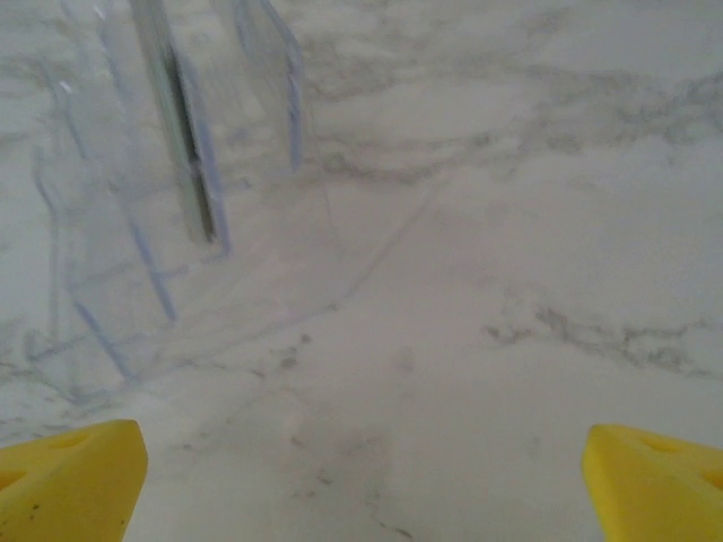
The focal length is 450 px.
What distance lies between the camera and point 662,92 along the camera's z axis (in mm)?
228

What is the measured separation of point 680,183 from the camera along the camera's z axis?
19.0cm

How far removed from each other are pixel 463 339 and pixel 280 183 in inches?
4.42

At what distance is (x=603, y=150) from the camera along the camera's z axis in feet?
0.68

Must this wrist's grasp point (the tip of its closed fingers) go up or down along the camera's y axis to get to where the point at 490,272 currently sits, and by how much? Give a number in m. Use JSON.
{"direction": "up", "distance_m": 0.037}

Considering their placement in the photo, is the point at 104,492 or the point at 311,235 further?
the point at 311,235

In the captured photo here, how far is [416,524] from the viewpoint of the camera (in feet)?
0.41

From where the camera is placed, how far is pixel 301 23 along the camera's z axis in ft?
0.99

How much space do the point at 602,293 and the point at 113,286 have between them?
191 mm

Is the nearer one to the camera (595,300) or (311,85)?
(595,300)

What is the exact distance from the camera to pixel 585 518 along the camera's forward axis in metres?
0.12

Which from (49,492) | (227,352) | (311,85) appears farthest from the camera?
(311,85)

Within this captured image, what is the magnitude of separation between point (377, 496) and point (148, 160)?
0.19 meters

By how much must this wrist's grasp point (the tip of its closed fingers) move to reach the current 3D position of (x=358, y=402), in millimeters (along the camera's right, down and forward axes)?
(-1, 6, 52)

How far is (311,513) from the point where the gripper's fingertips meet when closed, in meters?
0.05

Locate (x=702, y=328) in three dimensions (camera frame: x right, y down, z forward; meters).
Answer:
(0.117, 0.018, 0.151)

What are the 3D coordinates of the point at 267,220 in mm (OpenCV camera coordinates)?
(-41, -24, 196)

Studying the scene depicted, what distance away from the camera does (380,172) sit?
20.8cm

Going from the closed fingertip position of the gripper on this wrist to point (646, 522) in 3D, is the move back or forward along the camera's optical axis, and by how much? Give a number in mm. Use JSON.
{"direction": "back", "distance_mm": 19}

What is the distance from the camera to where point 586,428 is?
0.442 feet

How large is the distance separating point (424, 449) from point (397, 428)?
0.034 ft

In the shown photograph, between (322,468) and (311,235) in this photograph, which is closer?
(322,468)

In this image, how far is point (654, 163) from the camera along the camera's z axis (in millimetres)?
199

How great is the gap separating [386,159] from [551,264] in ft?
0.30

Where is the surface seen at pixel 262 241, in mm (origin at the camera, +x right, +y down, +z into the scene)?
(-42, -14, 189)

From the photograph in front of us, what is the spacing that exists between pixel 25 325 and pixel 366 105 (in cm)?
18.7

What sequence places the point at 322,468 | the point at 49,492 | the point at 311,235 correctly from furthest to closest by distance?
the point at 311,235, the point at 322,468, the point at 49,492
